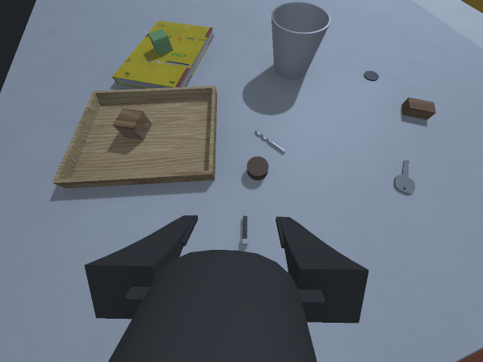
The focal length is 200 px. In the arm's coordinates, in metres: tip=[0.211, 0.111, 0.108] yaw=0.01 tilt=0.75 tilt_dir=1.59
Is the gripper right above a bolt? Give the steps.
Bolt: at (244, 239)
Where the gripper would land if lowered straight down: (241, 234)
Error right in the picture ≈ 0.004 m
Error up in the picture ≈ -0.006 m
Picture right, in the arm's axes = (cos(yaw), sin(yaw)) = (cos(0.01), sin(0.01)) = (1.000, 0.010)
Picture up, in the arm's axes = (-sin(yaw), cos(yaw)) = (-0.010, 1.000)
Move = error right · picture right + error up · picture up = 0.004 · (1.000, 0.010) + (-0.006) · (-0.010, 1.000) = (0.004, -0.006) m
New position = tip + move = (0.211, 0.111) + (0.004, -0.006) = (0.215, 0.105) m
Distance to move = √(0.004² + (-0.006)²) = 0.007 m
Lined up (within 0.02 m)? 0.007 < 0.02, so yes
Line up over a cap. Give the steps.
Cap: at (257, 168)
Where the gripper would land if lowered straight down: (241, 234)
Error right in the picture ≈ 0.019 m
Error up in the picture ≈ 0.079 m
Picture right, in the arm's axes = (cos(yaw), sin(yaw)) = (cos(0.01), sin(0.01)) = (1.000, 0.010)
Picture up, in the arm's axes = (-sin(yaw), cos(yaw)) = (-0.010, 1.000)
Move = error right · picture right + error up · picture up = 0.019 · (1.000, 0.010) + 0.079 · (-0.010, 1.000) = (0.018, 0.079) m
New position = tip + move = (0.211, 0.111) + (0.018, 0.079) = (0.229, 0.190) m
Distance to move = √(0.018² + 0.079²) = 0.081 m
Lined up before the move (within 0.02 m)? 0.081 ≥ 0.02, so no
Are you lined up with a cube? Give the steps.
Cube: at (132, 123)
Where the gripper would land if lowered straight down: (241, 234)
Error right in the picture ≈ -0.154 m
Error up in the picture ≈ 0.137 m
Picture right, in the arm's axes = (cos(yaw), sin(yaw)) = (cos(0.01), sin(0.01)) = (1.000, 0.010)
Picture up, in the arm's axes = (-sin(yaw), cos(yaw)) = (-0.010, 1.000)
Move = error right · picture right + error up · picture up = -0.154 · (1.000, 0.010) + 0.137 · (-0.010, 1.000) = (-0.155, 0.135) m
New position = tip + move = (0.211, 0.111) + (-0.155, 0.135) = (0.056, 0.246) m
Distance to move = √((-0.155)² + 0.135²) = 0.206 m
Lined up (within 0.02 m)? 0.206 ≥ 0.02, so no
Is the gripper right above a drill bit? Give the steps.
Drill bit: at (271, 142)
Where the gripper would land if lowered straight down: (241, 234)
Error right in the picture ≈ 0.040 m
Error up in the picture ≈ 0.126 m
Picture right, in the arm's axes = (cos(yaw), sin(yaw)) = (cos(0.01), sin(0.01)) = (1.000, 0.010)
Picture up, in the arm's axes = (-sin(yaw), cos(yaw)) = (-0.010, 1.000)
Move = error right · picture right + error up · picture up = 0.040 · (1.000, 0.010) + 0.126 · (-0.010, 1.000) = (0.039, 0.126) m
New position = tip + move = (0.211, 0.111) + (0.039, 0.126) = (0.250, 0.237) m
Distance to move = √(0.039² + 0.126²) = 0.132 m
Lined up (within 0.02 m)? 0.132 ≥ 0.02, so no
